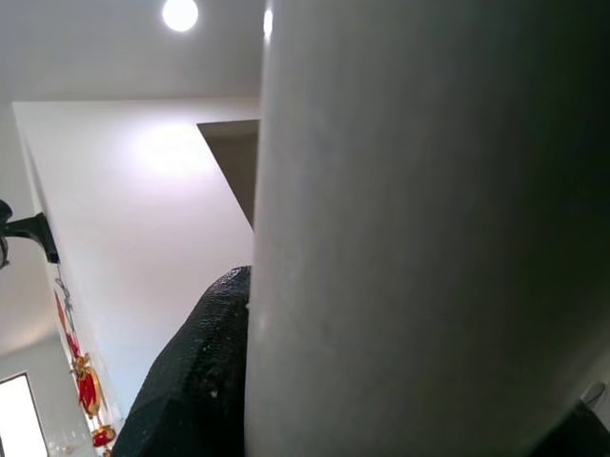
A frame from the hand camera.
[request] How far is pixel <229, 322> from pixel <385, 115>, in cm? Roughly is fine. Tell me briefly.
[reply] It comes to 4 cm.
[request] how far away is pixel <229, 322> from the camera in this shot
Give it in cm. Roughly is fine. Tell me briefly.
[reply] About 7 cm.
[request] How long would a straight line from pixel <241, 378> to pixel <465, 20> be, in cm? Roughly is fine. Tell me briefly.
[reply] It's about 6 cm.
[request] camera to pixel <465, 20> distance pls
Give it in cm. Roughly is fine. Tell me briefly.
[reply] Pixel <465, 20> sits about 4 cm away.
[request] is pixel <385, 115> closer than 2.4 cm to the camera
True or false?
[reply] False
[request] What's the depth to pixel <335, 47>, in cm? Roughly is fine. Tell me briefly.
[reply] I'd estimate 5 cm.
